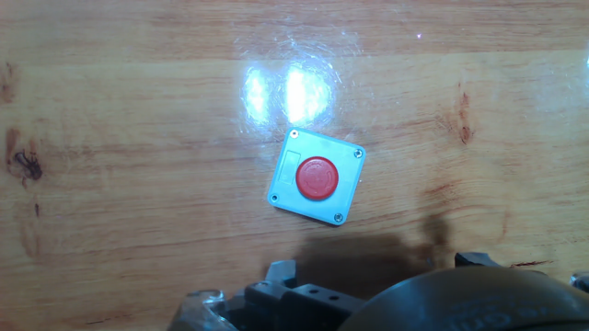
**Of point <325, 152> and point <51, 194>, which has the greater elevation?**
point <325, 152>

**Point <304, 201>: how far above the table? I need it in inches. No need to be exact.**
3

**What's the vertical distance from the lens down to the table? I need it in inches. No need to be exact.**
17

